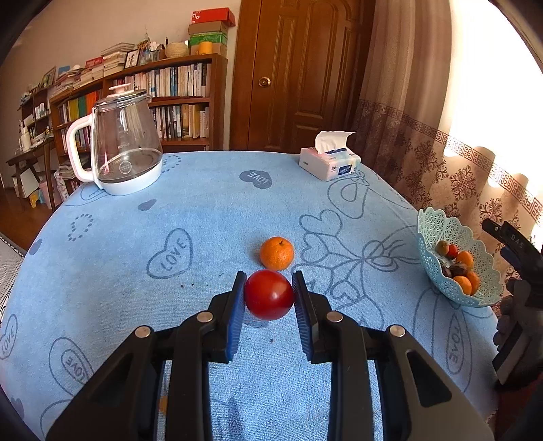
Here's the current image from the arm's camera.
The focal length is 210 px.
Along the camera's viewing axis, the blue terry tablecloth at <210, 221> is 29.5 cm out.
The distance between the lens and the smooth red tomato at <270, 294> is 10.0 cm.
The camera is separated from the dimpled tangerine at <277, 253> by 22.8 cm.
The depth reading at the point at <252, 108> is 120.4 cm.
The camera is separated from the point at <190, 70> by 89.9 cm.
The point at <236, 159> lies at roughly 47.3 cm from the camera.
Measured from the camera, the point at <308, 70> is 103.4 cm away.
